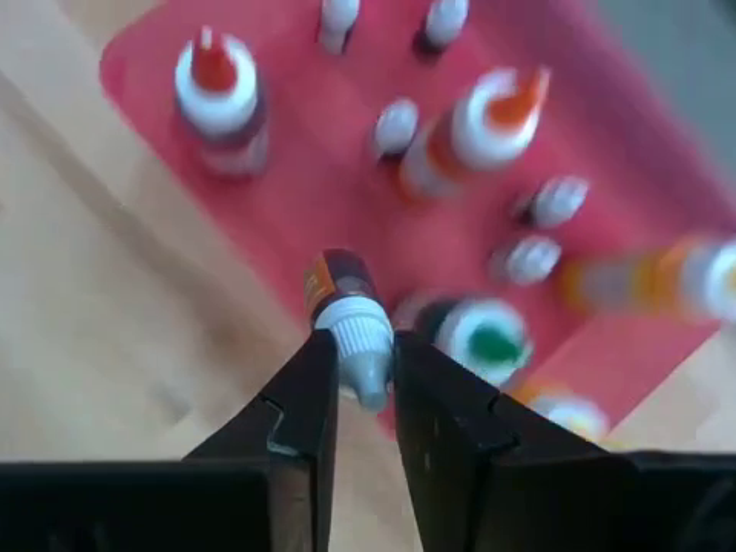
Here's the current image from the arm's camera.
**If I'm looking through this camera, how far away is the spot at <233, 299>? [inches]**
Maybe 10.1in.

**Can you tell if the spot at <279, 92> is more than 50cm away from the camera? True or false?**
False.

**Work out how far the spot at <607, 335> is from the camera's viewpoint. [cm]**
Depth: 29.6cm.

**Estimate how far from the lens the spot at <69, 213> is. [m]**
0.241m.

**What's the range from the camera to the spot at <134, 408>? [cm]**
It's roughly 24.5cm from the lens.

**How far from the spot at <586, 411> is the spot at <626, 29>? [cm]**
Around 23.6cm, point to point.

